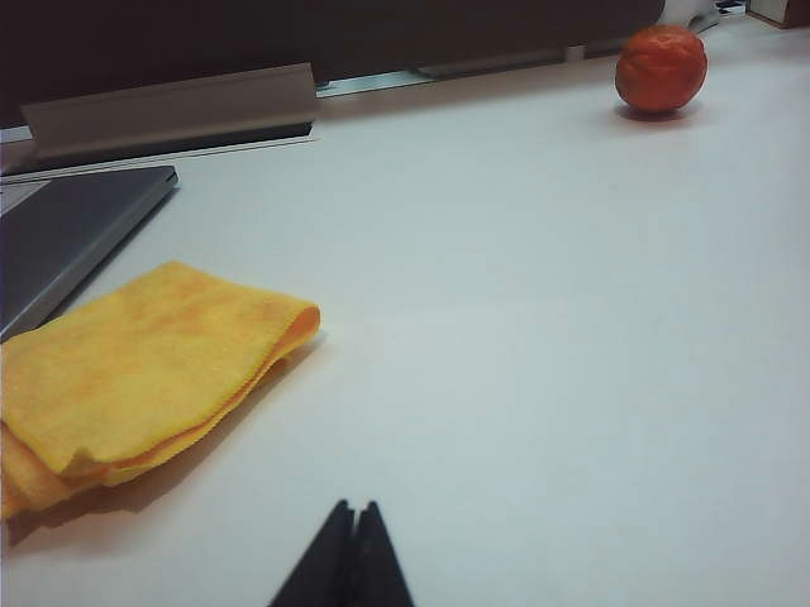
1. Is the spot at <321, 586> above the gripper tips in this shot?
no
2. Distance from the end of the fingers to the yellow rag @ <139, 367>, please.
25.9 cm
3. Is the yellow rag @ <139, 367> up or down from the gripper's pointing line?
down
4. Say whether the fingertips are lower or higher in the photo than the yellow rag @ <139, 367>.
lower
